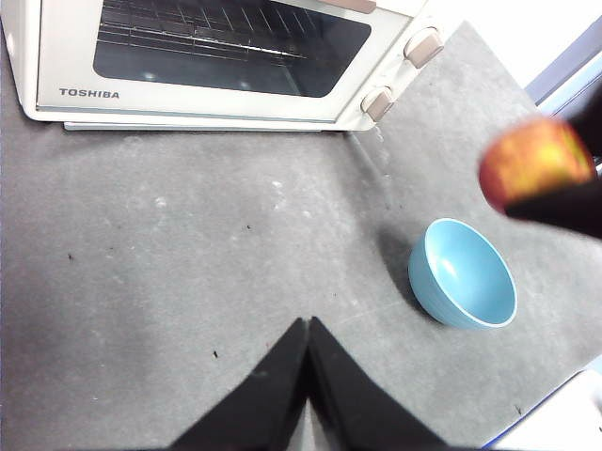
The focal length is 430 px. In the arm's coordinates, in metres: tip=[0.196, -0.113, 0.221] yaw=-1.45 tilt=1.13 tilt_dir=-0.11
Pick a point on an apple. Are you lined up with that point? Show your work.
Apple: at (538, 169)
Going straight down, the gripper lands: below the picture
Error right in the picture ≈ 0.108 m
Error up in the picture ≈ 0.097 m
Picture right, in the arm's axes = (cos(yaw), sin(yaw)) = (cos(-1.45), sin(-1.45)) = (0.121, -0.993)
Picture up, in the arm's axes = (-sin(yaw), cos(yaw)) = (0.993, 0.121)
Move = error right · picture right + error up · picture up = 0.108 · (0.121, -0.993) + 0.097 · (0.993, 0.121) = (0.109, -0.096) m
New position = tip + move = (0.196, -0.113) + (0.109, -0.096) = (0.305, -0.209) m
Length of the move = √(0.109² + (-0.096)²) = 0.145 m
Lined up (within 0.02 m)? 0.145 ≥ 0.02, so no
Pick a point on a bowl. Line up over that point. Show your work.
Bowl: at (463, 274)
Going straight down, the gripper lands: below the picture
Error right in the picture ≈ 0.285 m
Error up in the picture ≈ 0.222 m
Picture right, in the arm's axes = (cos(yaw), sin(yaw)) = (cos(-1.45), sin(-1.45)) = (0.121, -0.993)
Picture up, in the arm's axes = (-sin(yaw), cos(yaw)) = (0.993, 0.121)
Move = error right · picture right + error up · picture up = 0.285 · (0.121, -0.993) + 0.222 · (0.993, 0.121) = (0.255, -0.256) m
New position = tip + move = (0.196, -0.113) + (0.255, -0.256) = (0.451, -0.369) m
Length of the move = √(0.255² + (-0.256)²) = 0.361 m
Lined up before moving (within 0.02 m)? 0.361 ≥ 0.02, so no
